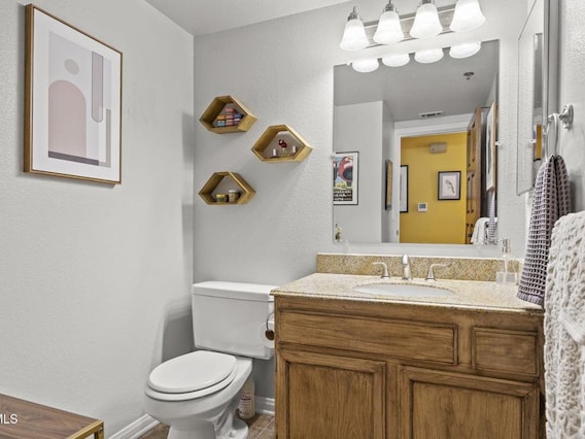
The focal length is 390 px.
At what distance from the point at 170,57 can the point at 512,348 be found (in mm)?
2314

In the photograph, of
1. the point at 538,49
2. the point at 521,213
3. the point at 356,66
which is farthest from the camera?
the point at 356,66

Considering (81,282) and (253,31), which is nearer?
(81,282)

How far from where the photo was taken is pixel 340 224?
2.18 m

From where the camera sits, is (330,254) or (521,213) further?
(330,254)

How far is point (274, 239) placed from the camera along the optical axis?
2336 millimetres

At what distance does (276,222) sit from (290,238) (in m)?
0.13

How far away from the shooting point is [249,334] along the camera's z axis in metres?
2.09

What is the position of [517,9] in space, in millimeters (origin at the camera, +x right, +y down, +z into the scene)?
(1076, -1001, 1828)

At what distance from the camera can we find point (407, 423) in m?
1.46

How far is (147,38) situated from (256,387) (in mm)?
2122

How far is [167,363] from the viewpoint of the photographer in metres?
1.95

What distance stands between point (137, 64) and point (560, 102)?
1.98 metres

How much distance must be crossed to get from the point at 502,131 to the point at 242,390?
1977mm

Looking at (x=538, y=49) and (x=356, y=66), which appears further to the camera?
(x=356, y=66)

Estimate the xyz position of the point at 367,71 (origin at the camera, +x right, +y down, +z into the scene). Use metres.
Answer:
(0.41, -0.81, 2.12)

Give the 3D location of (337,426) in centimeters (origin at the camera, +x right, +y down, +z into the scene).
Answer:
(18, 84, 158)

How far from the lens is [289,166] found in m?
2.28

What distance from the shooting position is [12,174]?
1.55 meters

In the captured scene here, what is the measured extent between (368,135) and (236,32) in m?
1.09

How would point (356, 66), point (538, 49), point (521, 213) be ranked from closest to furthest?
point (538, 49) → point (521, 213) → point (356, 66)

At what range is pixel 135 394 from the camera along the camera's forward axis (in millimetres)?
2107

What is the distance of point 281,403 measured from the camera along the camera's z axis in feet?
5.50
